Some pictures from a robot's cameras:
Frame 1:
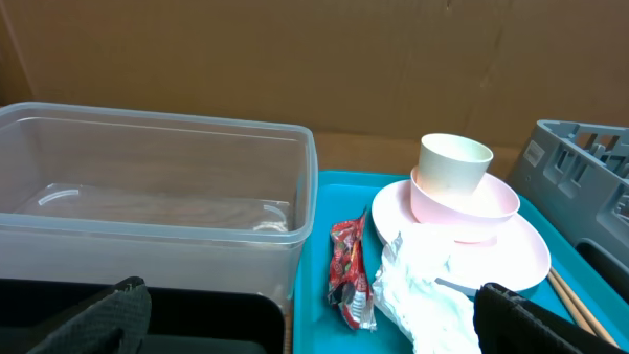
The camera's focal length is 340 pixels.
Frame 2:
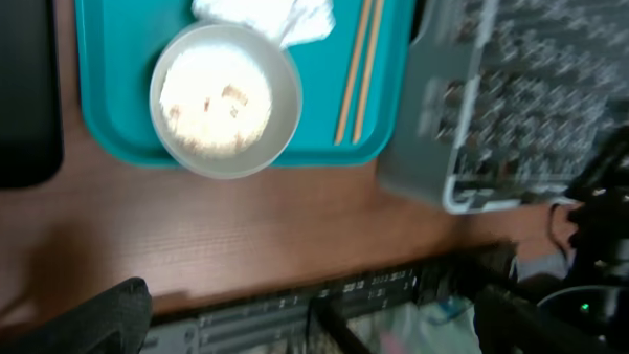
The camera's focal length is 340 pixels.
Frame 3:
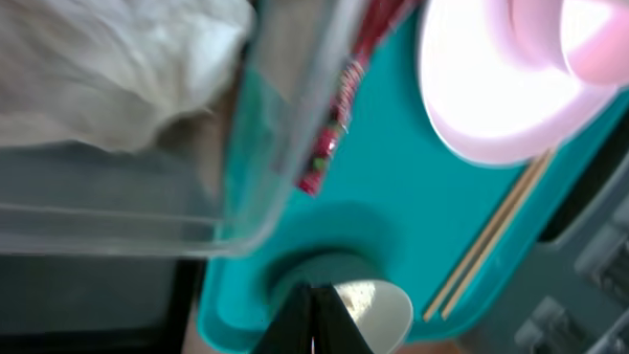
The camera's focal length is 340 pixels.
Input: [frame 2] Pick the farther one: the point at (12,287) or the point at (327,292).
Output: point at (327,292)
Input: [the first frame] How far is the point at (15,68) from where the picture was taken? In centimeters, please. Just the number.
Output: 53.3
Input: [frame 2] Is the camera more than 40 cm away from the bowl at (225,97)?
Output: No
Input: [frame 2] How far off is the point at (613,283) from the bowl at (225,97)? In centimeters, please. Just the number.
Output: 42.0
